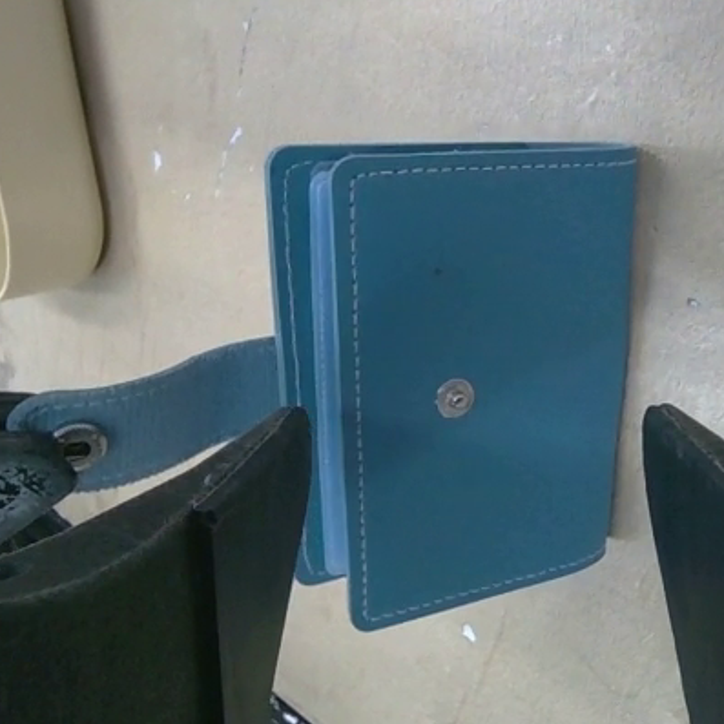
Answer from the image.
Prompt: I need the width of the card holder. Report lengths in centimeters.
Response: A gripper closing on the card holder needs an opening of about 8.0 cm.

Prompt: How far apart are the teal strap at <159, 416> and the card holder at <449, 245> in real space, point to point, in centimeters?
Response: A straight line from the teal strap at <159, 416> to the card holder at <449, 245> would be 6.4 cm long.

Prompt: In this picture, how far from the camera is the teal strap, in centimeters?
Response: From the viewpoint of this photo, the teal strap is 14.7 cm away.

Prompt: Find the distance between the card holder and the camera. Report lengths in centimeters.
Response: In camera coordinates, the card holder has a depth of 16.0 cm.

